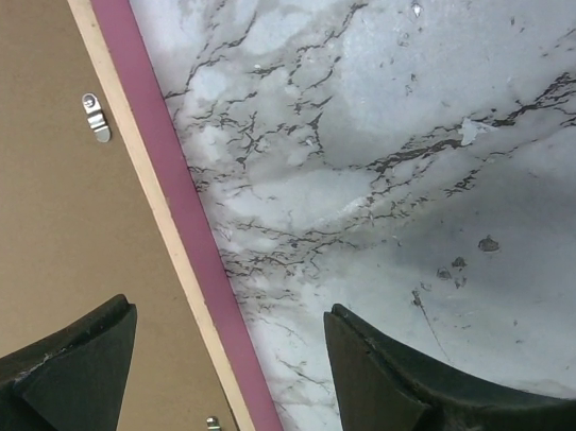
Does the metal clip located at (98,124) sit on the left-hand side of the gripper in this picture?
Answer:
yes
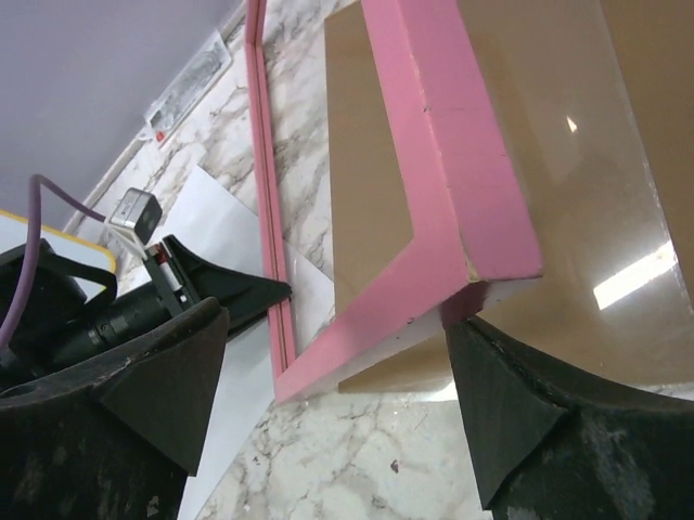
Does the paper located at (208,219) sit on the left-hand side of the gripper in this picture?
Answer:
yes
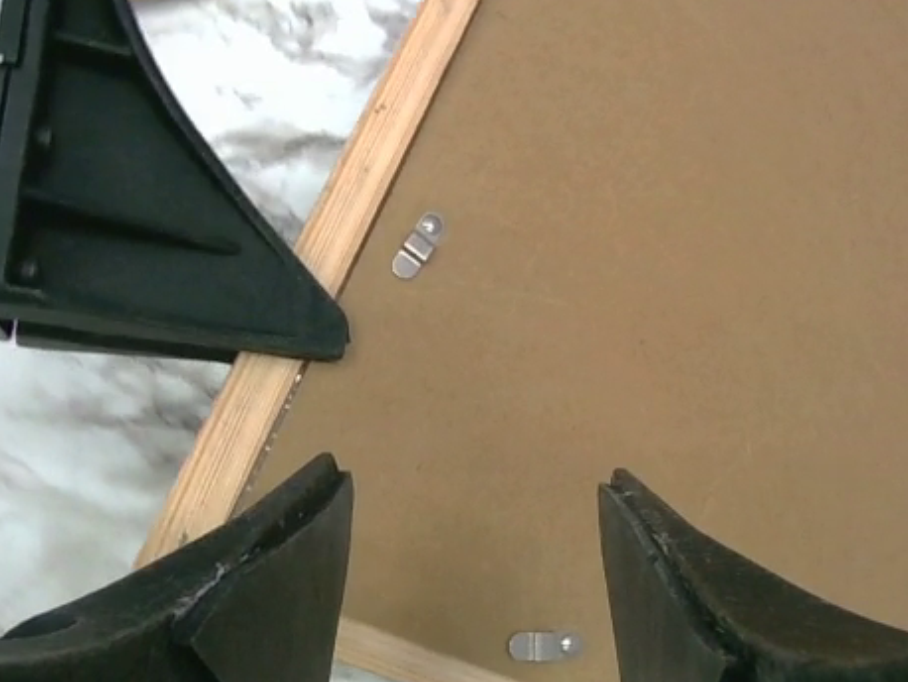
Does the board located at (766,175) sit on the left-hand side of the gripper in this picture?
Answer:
no
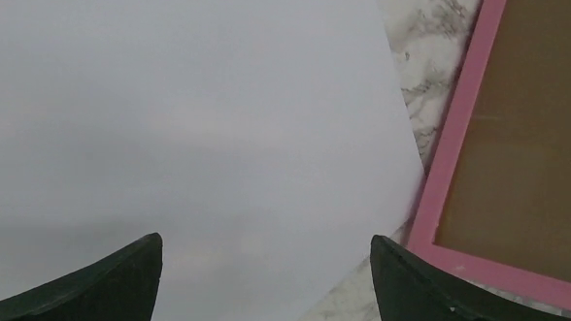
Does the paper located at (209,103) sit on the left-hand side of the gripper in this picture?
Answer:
yes
